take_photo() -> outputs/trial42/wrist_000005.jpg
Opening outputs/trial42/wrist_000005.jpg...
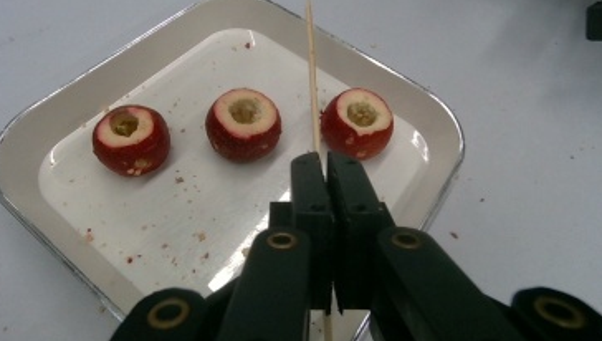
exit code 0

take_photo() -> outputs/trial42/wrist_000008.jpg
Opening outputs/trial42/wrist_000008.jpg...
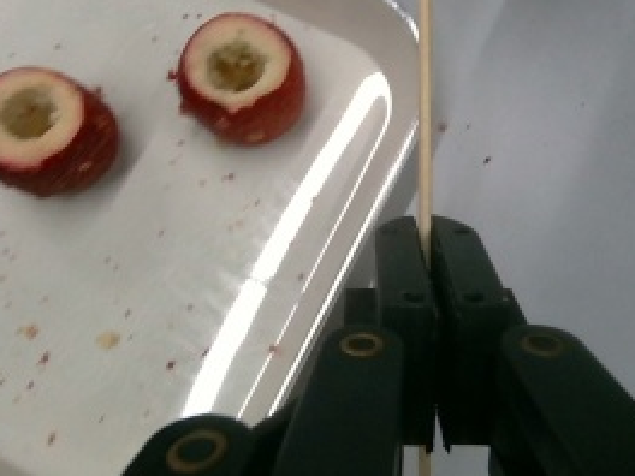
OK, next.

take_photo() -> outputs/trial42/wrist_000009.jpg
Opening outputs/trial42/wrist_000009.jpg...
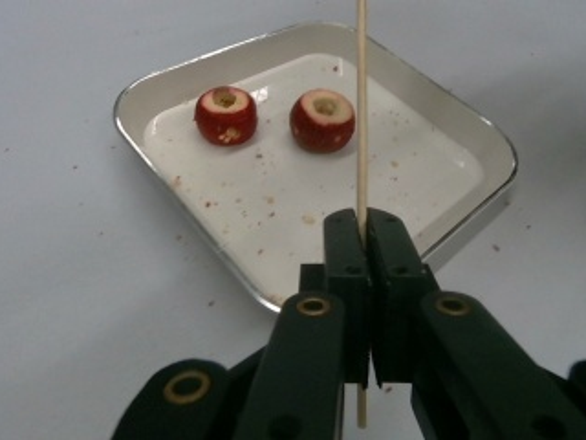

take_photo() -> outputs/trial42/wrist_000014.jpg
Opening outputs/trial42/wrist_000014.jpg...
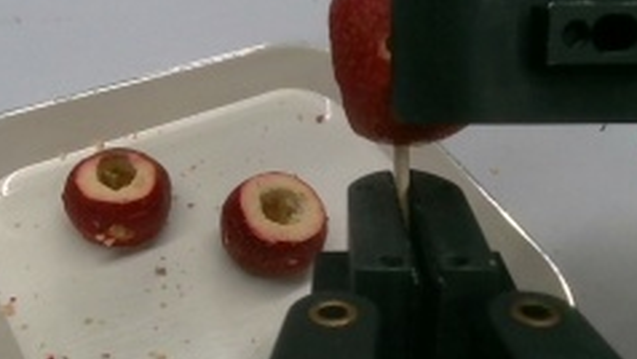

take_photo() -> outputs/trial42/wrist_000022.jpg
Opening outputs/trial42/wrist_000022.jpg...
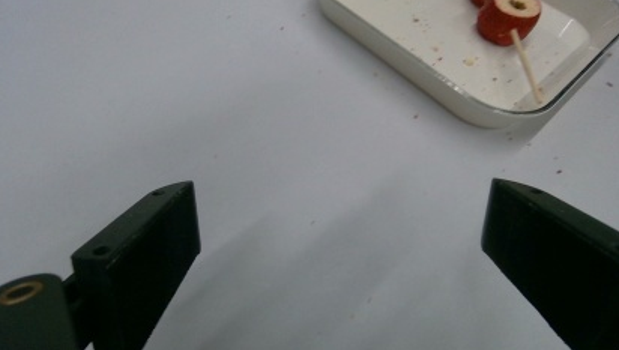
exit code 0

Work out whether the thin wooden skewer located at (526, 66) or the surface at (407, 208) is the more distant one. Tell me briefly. The thin wooden skewer located at (526, 66) is more distant.
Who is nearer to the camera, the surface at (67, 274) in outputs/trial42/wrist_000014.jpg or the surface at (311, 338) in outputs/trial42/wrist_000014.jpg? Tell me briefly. I'd say the surface at (311, 338) in outputs/trial42/wrist_000014.jpg.
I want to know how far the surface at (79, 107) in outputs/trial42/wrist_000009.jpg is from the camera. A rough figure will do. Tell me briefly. I'd estimate 206 millimetres.
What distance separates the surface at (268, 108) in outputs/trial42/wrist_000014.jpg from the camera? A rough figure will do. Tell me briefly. Somewhere near 223 millimetres.
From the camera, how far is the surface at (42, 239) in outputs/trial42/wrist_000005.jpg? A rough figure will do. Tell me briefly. Its depth is about 114 millimetres.
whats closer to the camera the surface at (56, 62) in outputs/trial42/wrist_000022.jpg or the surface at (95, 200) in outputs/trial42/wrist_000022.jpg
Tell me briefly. The surface at (95, 200) in outputs/trial42/wrist_000022.jpg is nearer.
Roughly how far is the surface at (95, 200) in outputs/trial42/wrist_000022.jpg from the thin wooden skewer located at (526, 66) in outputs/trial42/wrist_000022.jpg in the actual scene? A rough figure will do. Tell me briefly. Roughly 226 millimetres in a straight line.
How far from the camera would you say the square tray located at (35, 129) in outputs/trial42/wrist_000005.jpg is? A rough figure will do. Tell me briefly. Approximately 141 millimetres.
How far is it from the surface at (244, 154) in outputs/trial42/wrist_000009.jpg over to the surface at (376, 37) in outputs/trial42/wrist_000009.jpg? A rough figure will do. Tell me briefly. Roughly 148 millimetres.
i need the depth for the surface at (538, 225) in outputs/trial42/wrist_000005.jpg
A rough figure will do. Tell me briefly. Approximately 163 millimetres.
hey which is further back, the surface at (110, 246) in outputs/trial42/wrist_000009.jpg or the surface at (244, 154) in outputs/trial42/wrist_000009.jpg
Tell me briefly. The surface at (244, 154) in outputs/trial42/wrist_000009.jpg is the farther one.
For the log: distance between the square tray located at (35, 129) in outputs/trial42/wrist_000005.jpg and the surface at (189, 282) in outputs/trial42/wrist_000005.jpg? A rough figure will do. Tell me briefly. It's about 89 millimetres.
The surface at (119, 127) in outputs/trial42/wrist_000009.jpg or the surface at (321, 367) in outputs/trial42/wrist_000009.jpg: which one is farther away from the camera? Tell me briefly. The surface at (119, 127) in outputs/trial42/wrist_000009.jpg is deeper.
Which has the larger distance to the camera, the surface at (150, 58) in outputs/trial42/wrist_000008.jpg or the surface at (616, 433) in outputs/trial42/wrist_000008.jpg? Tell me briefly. It's the surface at (150, 58) in outputs/trial42/wrist_000008.jpg.
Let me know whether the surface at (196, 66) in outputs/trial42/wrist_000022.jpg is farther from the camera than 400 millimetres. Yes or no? No.
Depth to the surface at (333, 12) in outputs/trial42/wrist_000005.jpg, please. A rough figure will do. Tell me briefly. It's about 222 millimetres away.
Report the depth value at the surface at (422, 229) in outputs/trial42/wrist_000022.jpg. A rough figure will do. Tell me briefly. Around 133 millimetres.
